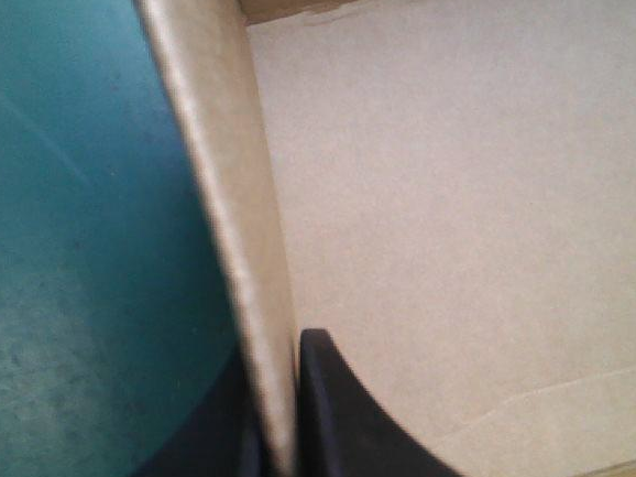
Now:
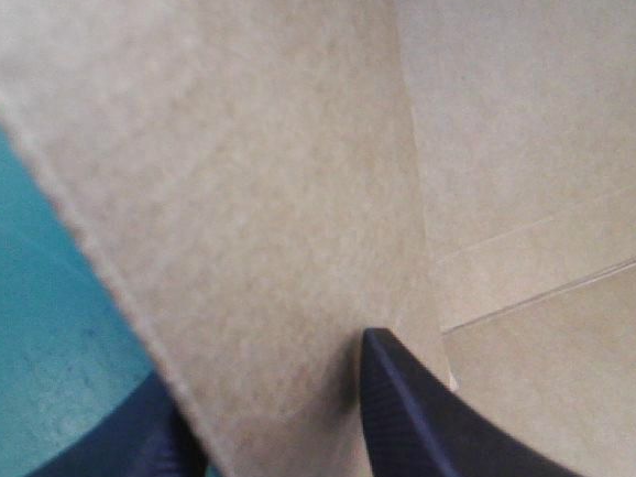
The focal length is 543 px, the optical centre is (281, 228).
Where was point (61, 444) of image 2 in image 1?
[16, 376]
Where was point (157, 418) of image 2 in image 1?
on the gripper
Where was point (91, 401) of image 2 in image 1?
[64, 329]
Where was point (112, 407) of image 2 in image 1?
[89, 340]
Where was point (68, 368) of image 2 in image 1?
[40, 283]
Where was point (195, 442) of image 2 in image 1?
on the gripper
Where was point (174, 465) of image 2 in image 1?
on the gripper
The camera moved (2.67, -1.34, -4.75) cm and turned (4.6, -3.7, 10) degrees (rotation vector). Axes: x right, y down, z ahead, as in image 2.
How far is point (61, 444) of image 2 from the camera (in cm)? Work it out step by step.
In image 1: (16, 376)
Lens distortion: small
Corrected for the turn = (16, 376) rotated by (-4.6, 3.7, -10) degrees = (84, 460)
Disparity in x = 84 - 61 = 23 px
Pixels from centre = 84 - 281 = -197 px
Depth = (focal length × move right - pixels from centre × move ahead) / disparity = (543 × 2.67 - (-197) × (-4.75)) / 23 = (1449.81 - 935.75) / 23 = 514.06 / 23 = 22.4 cm
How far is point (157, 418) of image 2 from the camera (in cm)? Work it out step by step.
In image 1: it moves with the camera, so can't triangulate
Estimated depth ≈ 8.2 cm
